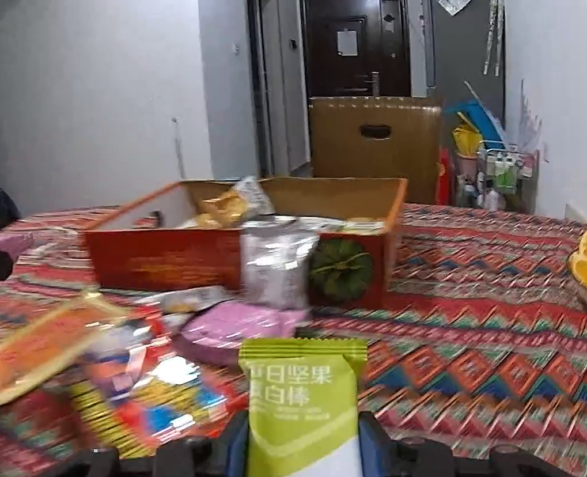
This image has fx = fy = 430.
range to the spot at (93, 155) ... 3256 mm
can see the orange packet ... Yes
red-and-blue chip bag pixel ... (153, 399)
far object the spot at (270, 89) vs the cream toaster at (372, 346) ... Not in the image
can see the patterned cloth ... Yes
